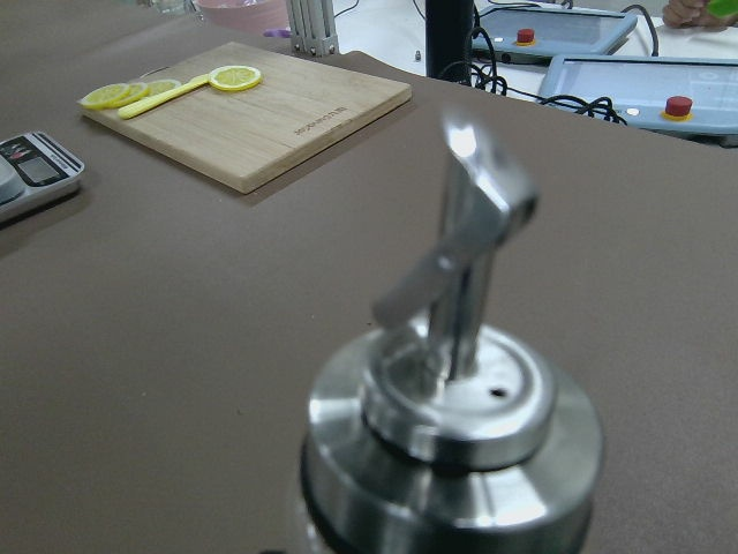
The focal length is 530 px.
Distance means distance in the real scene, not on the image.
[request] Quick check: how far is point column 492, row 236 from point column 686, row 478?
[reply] 19.5 centimetres.
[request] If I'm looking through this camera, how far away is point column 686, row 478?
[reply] 24.4 centimetres.
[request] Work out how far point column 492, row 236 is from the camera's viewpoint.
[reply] 12.5 centimetres.
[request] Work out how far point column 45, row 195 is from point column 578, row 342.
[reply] 45.8 centimetres.
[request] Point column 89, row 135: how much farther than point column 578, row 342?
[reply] 28.9 centimetres.
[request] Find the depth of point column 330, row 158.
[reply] 50.6 centimetres.
